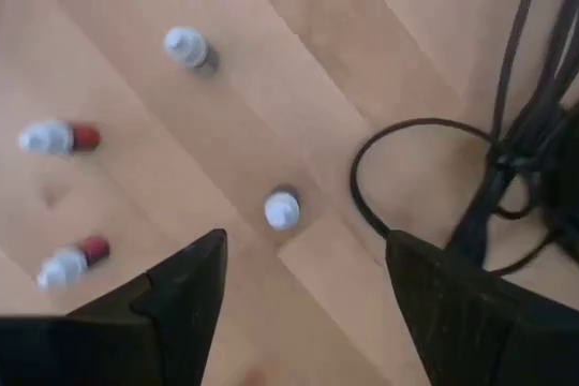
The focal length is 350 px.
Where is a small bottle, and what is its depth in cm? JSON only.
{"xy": [71, 261], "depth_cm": 19.4}
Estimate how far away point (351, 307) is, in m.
0.219
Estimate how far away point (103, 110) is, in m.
0.210
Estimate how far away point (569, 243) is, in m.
0.176
